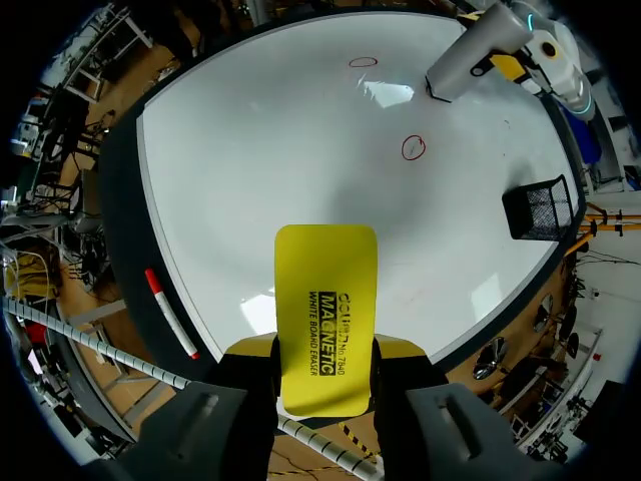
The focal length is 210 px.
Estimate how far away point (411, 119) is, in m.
0.222
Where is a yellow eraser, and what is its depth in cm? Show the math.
Position in the image: (326, 263)
Endpoints: (277, 321), (374, 321)
Span in pixels = 374 - 277 = 97 px
True span ≈ 4.3 cm
Depth = focal length · true span / span in pixels = 210 · 4.3 / 97 = 9.3 cm
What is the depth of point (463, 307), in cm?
23.4
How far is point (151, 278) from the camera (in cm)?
22.1
